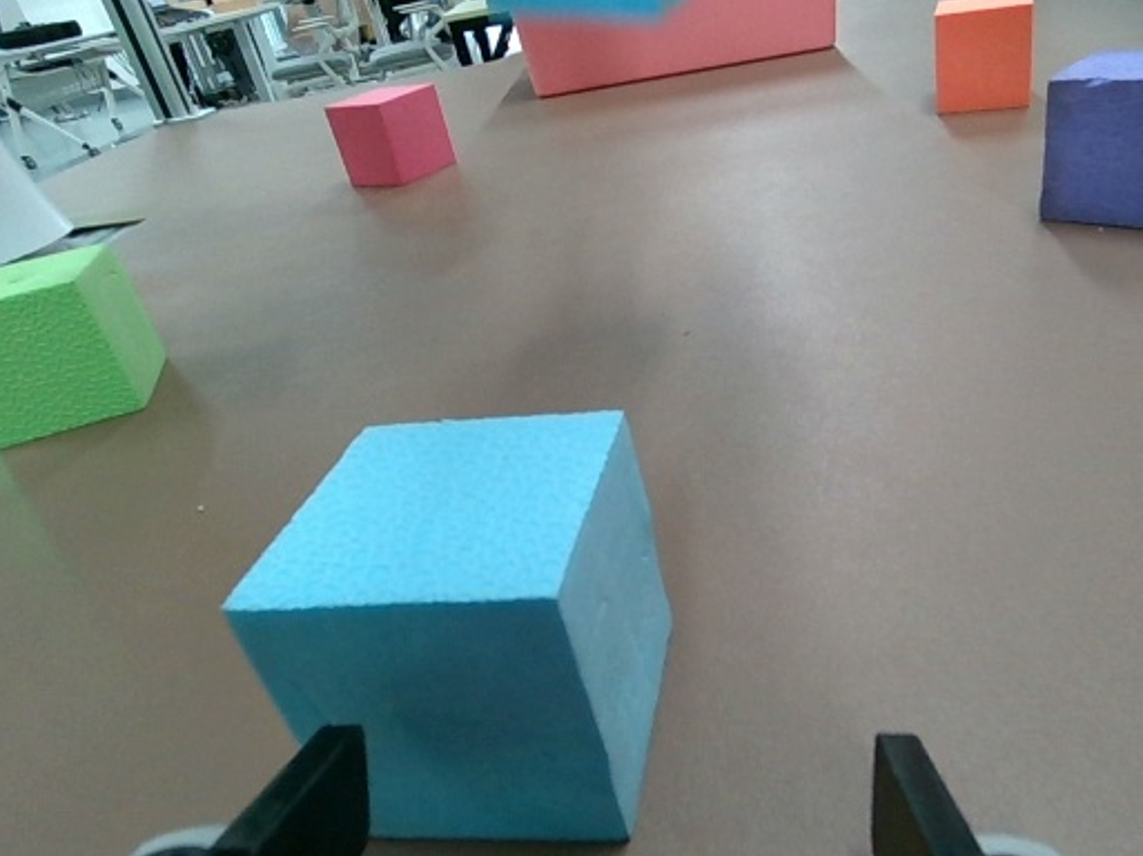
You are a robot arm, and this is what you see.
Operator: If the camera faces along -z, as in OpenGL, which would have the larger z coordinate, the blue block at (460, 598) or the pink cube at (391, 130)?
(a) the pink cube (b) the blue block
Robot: (b)
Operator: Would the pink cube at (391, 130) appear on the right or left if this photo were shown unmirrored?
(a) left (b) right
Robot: (a)
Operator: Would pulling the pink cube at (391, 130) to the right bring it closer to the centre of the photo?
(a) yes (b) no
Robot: (a)
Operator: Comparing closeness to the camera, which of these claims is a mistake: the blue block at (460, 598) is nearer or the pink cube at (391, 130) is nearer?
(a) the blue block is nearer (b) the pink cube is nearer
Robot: (b)
